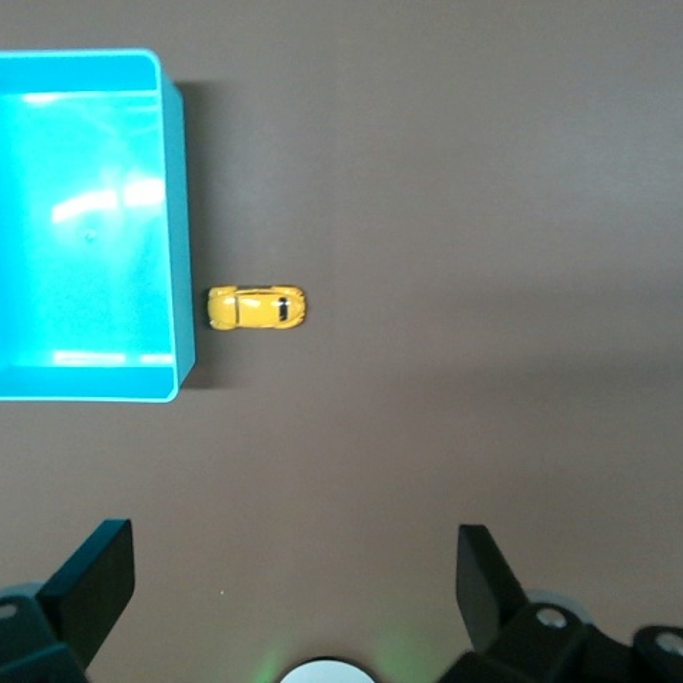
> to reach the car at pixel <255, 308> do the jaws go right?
no
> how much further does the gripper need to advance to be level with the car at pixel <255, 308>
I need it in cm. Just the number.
43.6
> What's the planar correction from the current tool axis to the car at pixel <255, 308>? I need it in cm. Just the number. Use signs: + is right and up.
(-7.1, 6.7)
